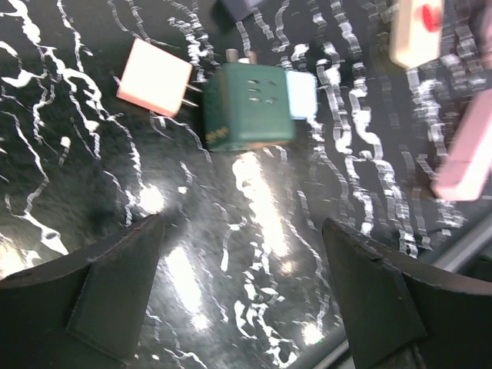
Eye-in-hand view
fingertips to the yellow-orange block-shaped plug at [417, 22] along approach axis = 12.0 inches
gap fingertips the pale pink block-shaped plug at [156, 76] = 5.3 inches
lateral correction for the yellow-orange block-shaped plug at [417, 22] = Right
